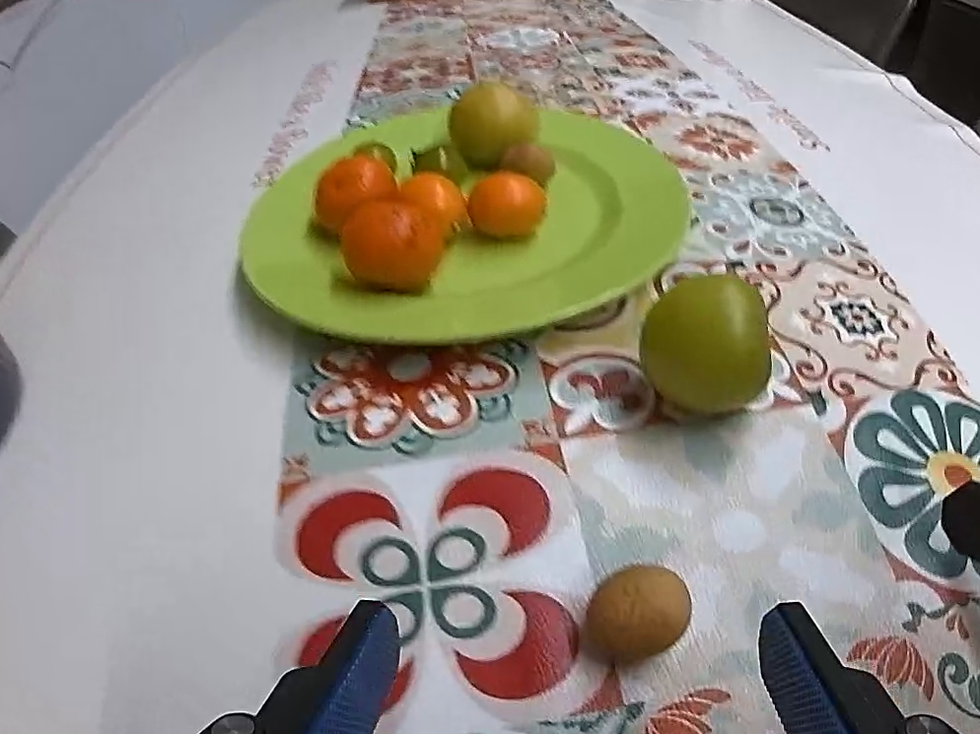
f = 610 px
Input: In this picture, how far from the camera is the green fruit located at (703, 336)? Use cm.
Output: 18.5 centimeters
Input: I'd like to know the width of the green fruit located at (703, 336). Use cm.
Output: 4.2 centimeters
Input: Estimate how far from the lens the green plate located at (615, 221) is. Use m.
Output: 0.269 meters
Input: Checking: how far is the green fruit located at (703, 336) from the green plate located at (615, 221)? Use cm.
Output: 11.3 centimeters
